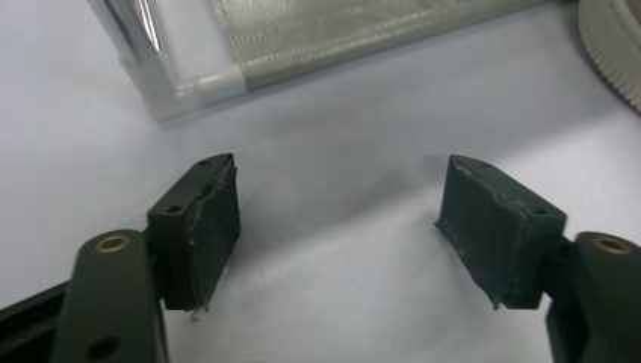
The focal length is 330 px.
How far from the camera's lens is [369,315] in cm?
9.3

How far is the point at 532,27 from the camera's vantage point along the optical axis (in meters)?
0.15

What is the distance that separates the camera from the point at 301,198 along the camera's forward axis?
4.28 inches

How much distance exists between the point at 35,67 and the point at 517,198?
17.4 centimetres

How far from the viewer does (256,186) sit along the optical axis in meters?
0.11

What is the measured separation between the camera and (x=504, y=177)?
0.08 m

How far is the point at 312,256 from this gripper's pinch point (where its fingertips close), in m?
0.03

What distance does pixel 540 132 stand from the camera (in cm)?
12.4

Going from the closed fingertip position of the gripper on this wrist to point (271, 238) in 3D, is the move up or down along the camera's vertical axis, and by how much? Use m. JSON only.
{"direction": "down", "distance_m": 0.022}

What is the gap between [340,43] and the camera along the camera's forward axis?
0.14 m

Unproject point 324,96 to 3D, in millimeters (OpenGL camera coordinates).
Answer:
(1, 34, -128)

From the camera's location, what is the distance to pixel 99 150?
0.12 metres

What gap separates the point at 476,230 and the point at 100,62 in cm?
15.1

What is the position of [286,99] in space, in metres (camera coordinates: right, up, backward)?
(-0.013, 0.032, -0.127)

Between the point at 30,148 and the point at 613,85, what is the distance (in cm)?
21.8

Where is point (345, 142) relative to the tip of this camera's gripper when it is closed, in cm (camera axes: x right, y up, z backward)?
(0.4, 0.9, -1.1)

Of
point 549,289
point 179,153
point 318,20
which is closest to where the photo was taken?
point 549,289

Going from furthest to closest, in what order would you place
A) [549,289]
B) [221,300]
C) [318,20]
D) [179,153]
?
1. [318,20]
2. [179,153]
3. [221,300]
4. [549,289]

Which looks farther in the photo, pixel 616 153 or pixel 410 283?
pixel 616 153

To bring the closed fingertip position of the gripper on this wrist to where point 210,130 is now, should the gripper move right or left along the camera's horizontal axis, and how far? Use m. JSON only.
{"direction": "left", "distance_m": 0.045}

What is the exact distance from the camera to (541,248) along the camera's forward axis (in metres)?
0.07

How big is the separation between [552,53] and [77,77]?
19.9 centimetres

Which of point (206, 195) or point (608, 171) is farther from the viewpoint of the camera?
point (608, 171)

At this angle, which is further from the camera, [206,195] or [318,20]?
[318,20]

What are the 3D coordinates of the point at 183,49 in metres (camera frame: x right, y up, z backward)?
(-0.057, 0.055, -0.136)

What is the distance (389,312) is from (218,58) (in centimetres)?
11.5

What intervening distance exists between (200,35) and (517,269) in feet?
0.47
